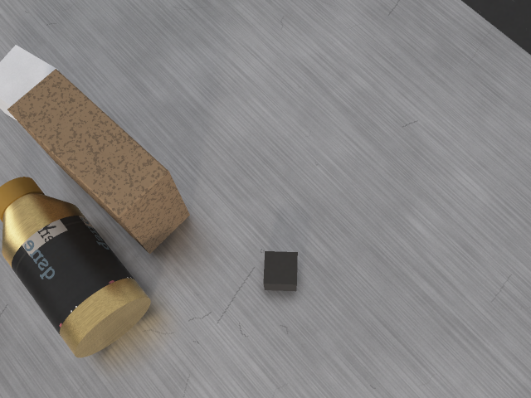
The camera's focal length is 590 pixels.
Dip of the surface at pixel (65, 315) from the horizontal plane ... 33 deg
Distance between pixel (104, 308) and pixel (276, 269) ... 10.2 cm
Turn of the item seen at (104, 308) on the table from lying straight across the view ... 49 deg
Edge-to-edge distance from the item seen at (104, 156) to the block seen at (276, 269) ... 5.9 cm
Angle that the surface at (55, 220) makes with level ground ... 30 deg
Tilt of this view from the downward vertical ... 20 deg
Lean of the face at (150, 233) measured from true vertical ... 0 deg
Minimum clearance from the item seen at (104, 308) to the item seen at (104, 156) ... 1.1 cm
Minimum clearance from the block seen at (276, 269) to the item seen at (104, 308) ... 6.8 cm
